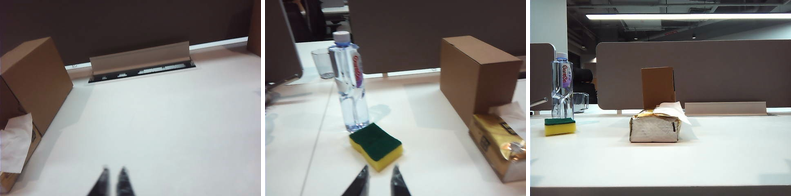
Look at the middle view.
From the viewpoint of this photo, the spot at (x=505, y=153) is 13 inches away.
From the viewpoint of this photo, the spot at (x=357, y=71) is 15 inches away.
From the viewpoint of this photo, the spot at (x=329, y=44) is 48 inches away.
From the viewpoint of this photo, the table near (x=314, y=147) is 17 inches away.
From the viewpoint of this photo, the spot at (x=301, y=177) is 14 inches away.
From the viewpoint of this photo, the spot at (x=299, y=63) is 26 inches away.
